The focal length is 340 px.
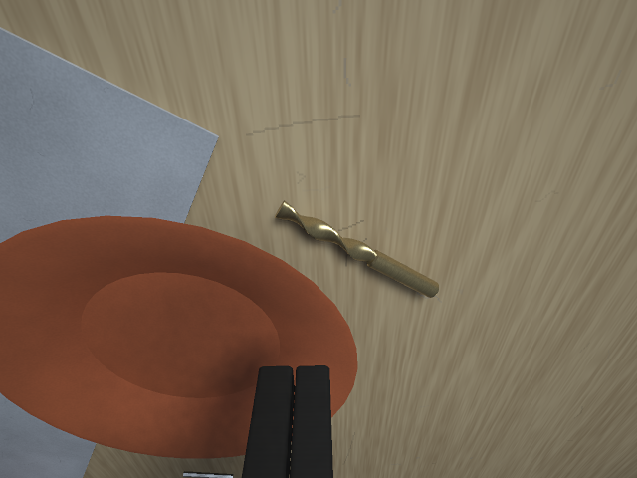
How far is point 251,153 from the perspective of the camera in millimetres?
107

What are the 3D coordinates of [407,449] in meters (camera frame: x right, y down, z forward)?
(0.058, 0.138, 0.224)

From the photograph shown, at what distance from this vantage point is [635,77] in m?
0.097

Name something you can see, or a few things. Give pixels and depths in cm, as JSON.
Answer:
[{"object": "plate", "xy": [156, 333], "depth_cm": 14.5}]

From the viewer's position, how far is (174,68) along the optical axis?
0.304 ft

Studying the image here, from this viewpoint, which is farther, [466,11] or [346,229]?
[346,229]

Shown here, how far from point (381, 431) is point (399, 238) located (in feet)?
0.474

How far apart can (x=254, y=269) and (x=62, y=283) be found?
7.0 centimetres

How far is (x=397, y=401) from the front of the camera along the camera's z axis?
191mm

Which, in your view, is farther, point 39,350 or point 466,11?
point 39,350

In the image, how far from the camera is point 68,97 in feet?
0.311

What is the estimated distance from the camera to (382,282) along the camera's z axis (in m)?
0.139

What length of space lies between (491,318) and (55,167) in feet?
0.579

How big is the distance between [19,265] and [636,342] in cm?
26.0

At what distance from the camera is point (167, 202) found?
114mm

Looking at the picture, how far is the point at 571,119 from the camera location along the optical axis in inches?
4.09

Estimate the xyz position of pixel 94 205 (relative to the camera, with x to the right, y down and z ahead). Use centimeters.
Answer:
(-7.5, -1.1, 11.4)

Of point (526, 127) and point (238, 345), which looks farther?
point (238, 345)
